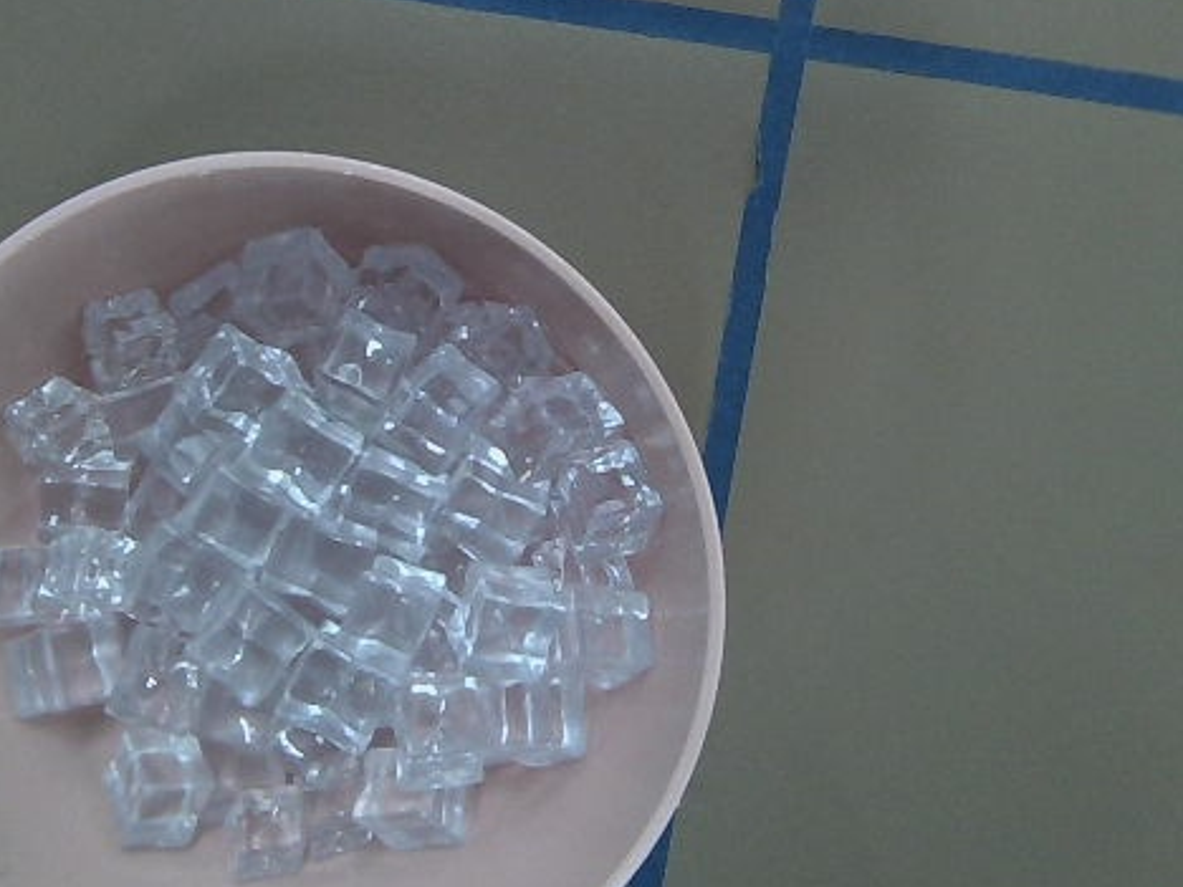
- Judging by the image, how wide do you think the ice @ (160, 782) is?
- 2.8 centimetres
